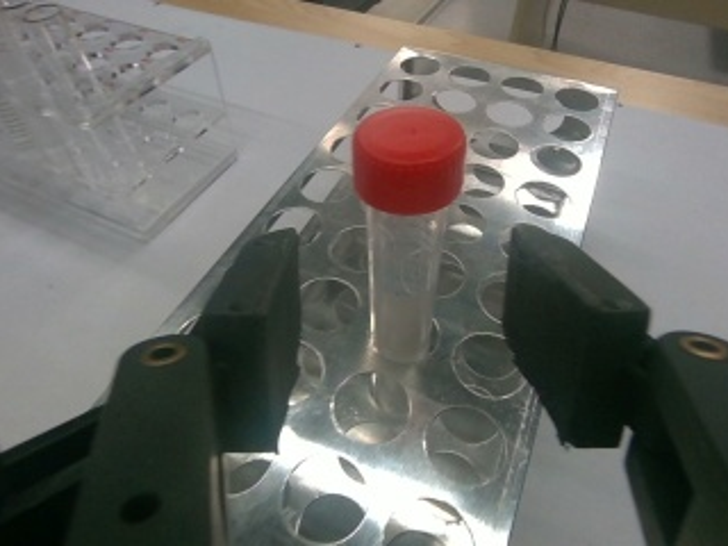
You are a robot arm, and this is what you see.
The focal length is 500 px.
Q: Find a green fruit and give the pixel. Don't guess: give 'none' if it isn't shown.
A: none
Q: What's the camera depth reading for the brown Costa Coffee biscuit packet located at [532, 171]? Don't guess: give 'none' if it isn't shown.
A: none
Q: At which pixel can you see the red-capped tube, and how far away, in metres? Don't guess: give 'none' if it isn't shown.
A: [406, 228], 0.091 m
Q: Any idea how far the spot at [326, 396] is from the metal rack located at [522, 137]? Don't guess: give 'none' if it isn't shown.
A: 0.129 m
